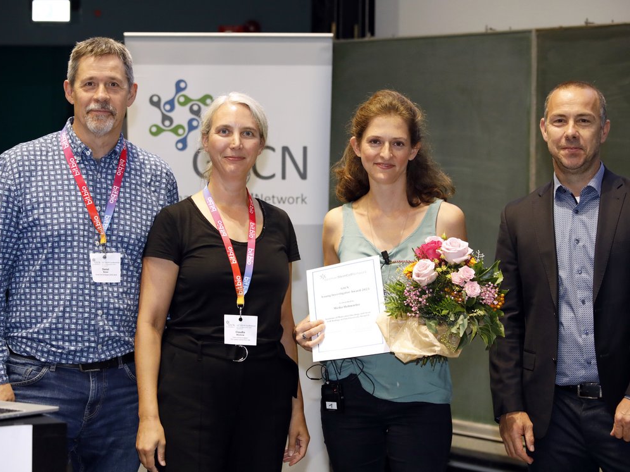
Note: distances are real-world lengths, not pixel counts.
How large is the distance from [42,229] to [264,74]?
229cm

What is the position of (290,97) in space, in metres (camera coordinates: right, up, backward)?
(-0.15, 0.86, -4.40)

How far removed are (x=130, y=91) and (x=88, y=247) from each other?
2.13 feet

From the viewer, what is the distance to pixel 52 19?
6365 mm

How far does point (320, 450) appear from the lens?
4384 mm

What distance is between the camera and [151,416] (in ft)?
7.66

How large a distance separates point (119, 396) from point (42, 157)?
2.93 ft

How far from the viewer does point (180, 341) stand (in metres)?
2.41

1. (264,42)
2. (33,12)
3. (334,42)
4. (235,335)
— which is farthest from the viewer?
(33,12)

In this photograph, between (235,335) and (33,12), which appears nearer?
(235,335)

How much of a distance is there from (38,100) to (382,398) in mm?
5285

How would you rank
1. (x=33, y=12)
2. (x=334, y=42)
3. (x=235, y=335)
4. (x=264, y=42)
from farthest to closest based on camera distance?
(x=33, y=12) → (x=334, y=42) → (x=264, y=42) → (x=235, y=335)

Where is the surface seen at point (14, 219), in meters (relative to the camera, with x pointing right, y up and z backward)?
(-1.03, 0.06, -2.44)

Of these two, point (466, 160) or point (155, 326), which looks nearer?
point (155, 326)

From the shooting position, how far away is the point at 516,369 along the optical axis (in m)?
2.66

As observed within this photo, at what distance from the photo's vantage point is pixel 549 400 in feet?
8.41

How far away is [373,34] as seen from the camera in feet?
19.4

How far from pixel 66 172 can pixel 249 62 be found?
212 centimetres

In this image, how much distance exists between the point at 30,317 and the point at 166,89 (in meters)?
2.29

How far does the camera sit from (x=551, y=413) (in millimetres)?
2564

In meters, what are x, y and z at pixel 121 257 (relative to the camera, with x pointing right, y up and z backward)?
(-0.69, -0.08, -2.53)

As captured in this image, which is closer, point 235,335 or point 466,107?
point 235,335

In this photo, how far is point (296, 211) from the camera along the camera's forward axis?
4.40 metres
